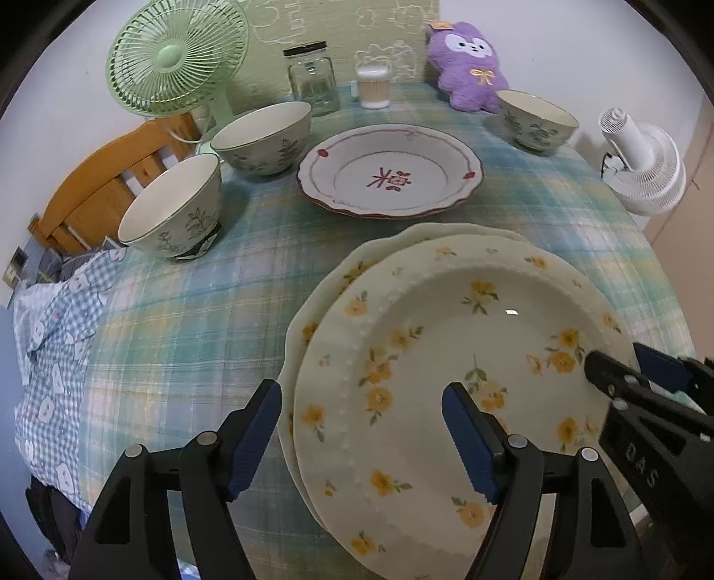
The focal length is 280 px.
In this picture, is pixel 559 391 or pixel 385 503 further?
pixel 559 391

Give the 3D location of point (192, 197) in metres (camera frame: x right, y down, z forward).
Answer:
(-0.135, -0.092, 0.178)

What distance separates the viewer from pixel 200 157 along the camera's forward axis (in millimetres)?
222

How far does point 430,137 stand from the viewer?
0.838ft

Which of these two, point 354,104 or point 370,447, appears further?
point 354,104

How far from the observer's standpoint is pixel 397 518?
0.327ft

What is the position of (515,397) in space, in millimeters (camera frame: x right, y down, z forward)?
(92, 51, 138)

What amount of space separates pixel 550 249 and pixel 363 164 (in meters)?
0.209

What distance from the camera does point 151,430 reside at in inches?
6.38

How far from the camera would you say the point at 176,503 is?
0.435 feet

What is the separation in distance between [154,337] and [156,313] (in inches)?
1.06

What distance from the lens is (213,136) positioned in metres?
0.366

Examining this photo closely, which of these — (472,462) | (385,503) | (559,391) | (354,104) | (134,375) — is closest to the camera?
(472,462)

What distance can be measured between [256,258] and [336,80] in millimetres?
469

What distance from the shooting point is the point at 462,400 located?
0.090m

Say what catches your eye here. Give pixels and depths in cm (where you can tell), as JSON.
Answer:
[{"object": "wooden chair", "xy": [103, 179]}, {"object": "red-patterned plate", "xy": [388, 174], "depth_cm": 25.7}, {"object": "cotton-swab tub", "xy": [374, 87], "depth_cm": 33.9}, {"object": "glass jar", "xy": [313, 76]}, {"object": "purple plush", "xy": [469, 67]}, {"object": "green fan", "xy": [174, 58]}]

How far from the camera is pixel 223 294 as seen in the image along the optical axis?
0.705 ft

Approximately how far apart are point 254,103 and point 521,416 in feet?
2.223
